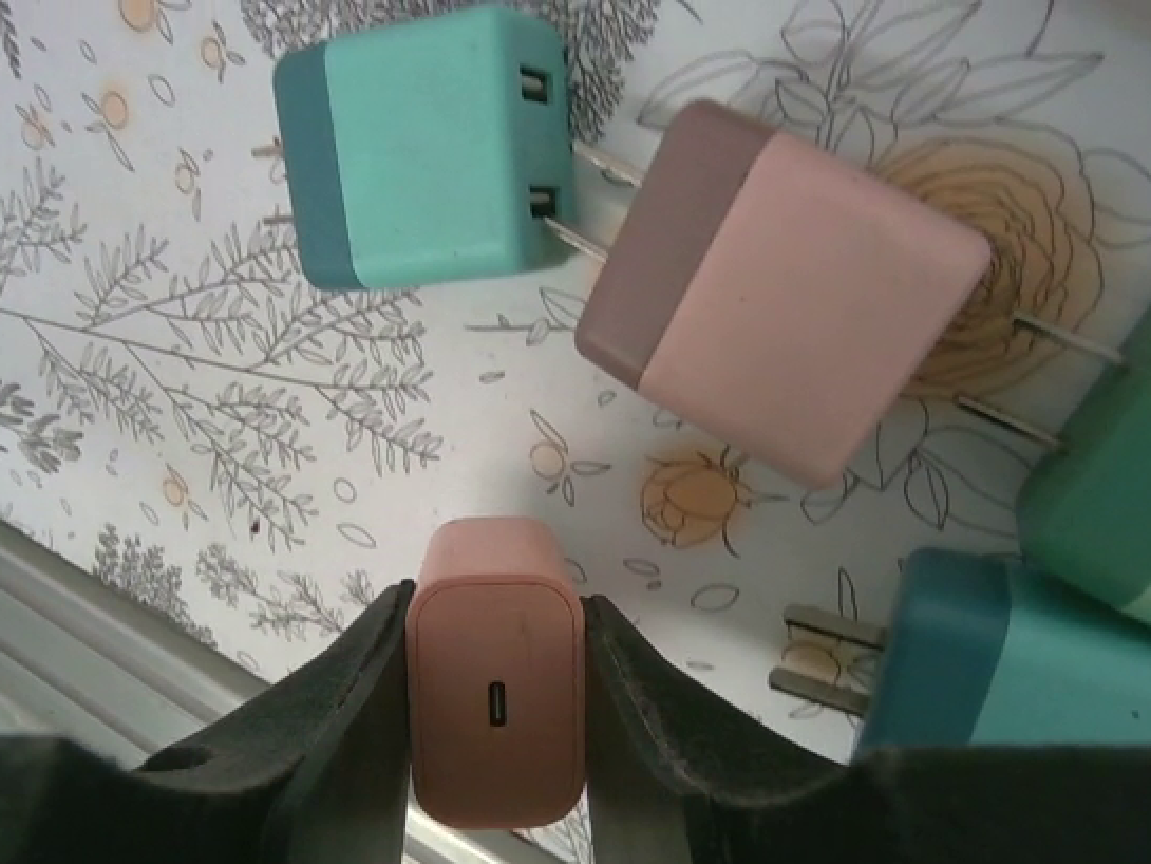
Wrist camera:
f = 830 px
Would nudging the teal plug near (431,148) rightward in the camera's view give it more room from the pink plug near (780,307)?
no

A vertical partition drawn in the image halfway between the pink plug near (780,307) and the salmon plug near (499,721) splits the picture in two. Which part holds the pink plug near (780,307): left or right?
right

